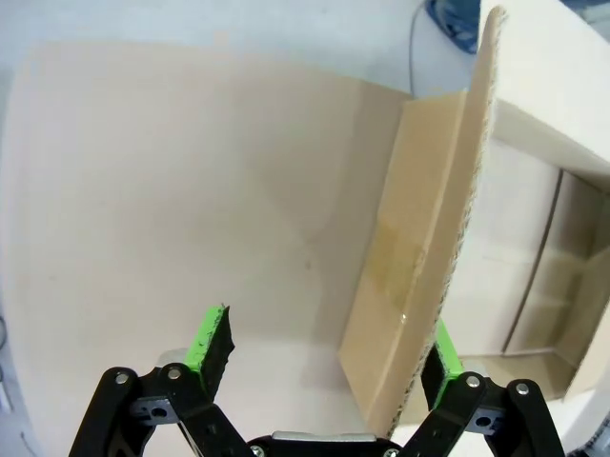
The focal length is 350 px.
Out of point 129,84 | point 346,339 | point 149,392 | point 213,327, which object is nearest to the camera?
point 149,392

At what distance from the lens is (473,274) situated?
336 mm

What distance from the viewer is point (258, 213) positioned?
0.294m

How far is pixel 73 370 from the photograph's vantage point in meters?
0.297

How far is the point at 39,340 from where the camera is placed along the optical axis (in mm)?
283

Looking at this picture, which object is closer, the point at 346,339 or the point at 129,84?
the point at 129,84

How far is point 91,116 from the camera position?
249mm

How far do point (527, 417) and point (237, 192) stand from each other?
260 mm

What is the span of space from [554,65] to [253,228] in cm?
27.7

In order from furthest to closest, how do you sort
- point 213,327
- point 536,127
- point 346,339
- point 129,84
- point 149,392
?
point 346,339
point 129,84
point 536,127
point 213,327
point 149,392

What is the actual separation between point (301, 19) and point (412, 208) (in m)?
0.188

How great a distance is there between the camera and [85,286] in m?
0.281

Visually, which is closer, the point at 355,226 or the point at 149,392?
the point at 149,392

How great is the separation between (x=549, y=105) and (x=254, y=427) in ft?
1.384

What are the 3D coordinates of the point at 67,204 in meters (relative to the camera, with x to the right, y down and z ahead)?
(-0.216, -0.027, 0.261)

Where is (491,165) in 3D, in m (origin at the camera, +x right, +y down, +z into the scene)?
(0.188, -0.069, 0.310)

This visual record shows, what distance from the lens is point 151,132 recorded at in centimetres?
26.3

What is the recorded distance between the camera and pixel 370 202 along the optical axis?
0.308m

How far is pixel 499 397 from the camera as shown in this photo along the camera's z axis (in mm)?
88

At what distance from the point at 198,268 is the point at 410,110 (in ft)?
0.738

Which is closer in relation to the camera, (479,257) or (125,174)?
(125,174)

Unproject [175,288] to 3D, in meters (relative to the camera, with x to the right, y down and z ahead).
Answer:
(-0.118, 0.049, 0.297)

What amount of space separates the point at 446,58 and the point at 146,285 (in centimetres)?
35.8
